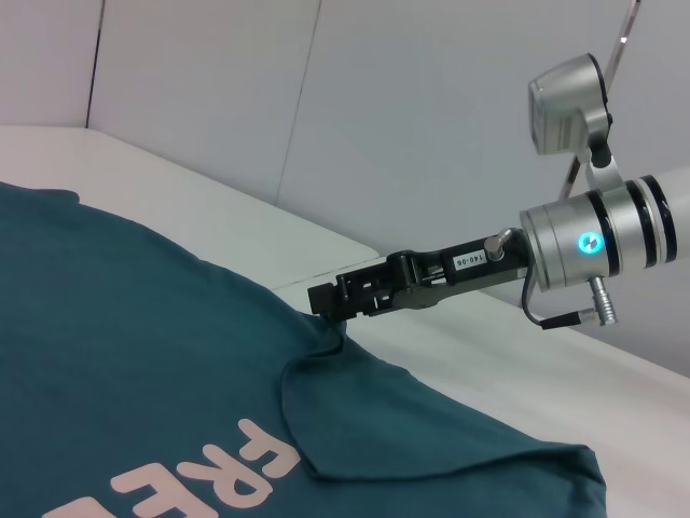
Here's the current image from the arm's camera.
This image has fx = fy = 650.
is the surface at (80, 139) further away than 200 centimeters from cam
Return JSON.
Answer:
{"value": false}
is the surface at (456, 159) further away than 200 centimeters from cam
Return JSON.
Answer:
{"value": false}
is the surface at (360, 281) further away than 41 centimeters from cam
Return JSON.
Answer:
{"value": true}
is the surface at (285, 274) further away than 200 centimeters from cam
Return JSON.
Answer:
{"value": false}
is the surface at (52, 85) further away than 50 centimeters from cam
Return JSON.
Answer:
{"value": true}
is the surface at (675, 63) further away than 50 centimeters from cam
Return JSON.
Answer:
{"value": true}
